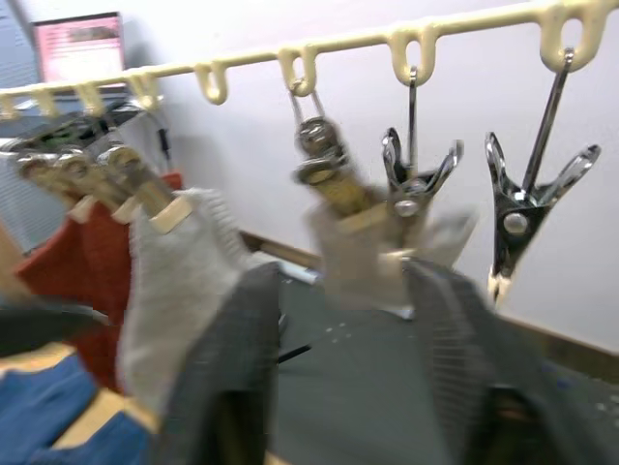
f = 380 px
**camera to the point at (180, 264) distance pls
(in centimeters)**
21.1 cm

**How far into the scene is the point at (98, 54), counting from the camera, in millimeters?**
1196 mm

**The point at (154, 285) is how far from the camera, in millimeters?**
212 mm

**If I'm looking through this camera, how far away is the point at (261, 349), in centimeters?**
6.9 cm

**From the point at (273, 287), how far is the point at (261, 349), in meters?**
0.021 m

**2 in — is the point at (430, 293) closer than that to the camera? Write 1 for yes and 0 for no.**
0

